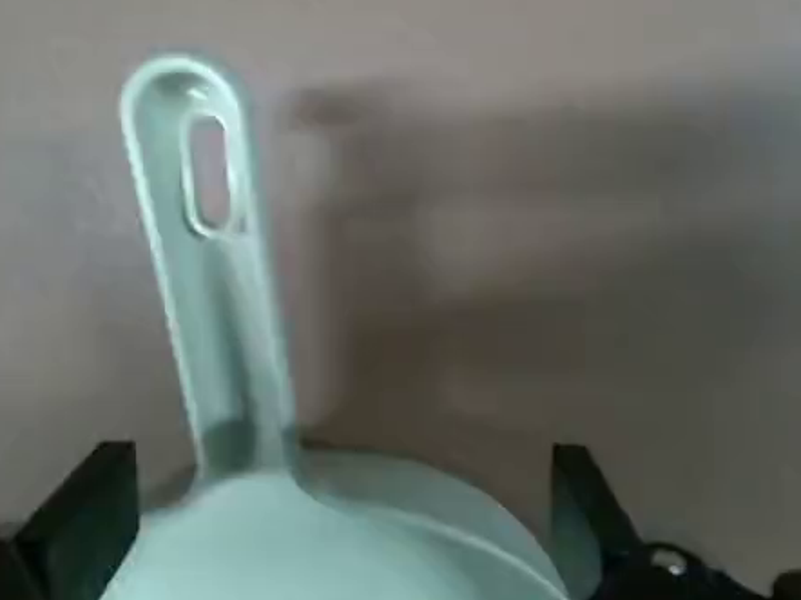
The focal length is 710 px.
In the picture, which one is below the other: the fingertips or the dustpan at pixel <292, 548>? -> The dustpan at pixel <292, 548>
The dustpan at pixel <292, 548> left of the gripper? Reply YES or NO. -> YES
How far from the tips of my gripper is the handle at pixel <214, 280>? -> 6.6 centimeters
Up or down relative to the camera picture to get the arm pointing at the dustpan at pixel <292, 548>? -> Down
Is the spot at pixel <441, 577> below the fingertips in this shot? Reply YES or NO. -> YES
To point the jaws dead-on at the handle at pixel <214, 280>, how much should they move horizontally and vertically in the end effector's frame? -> Left 4.0 centimeters, then up 3.1 centimeters
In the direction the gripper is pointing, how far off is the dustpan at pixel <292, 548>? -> 4.5 centimeters
